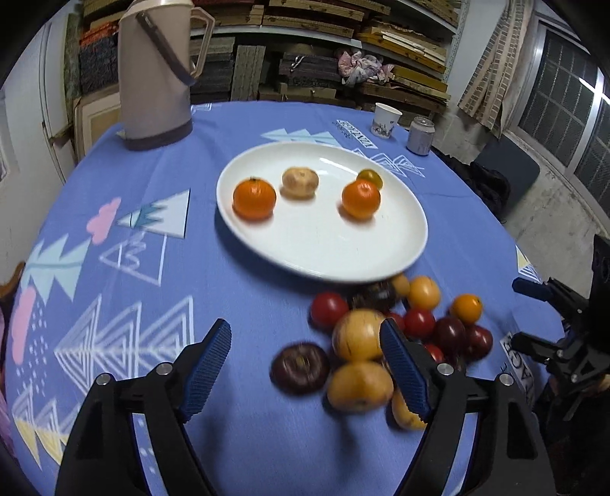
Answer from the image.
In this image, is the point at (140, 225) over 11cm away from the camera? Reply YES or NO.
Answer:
YES.
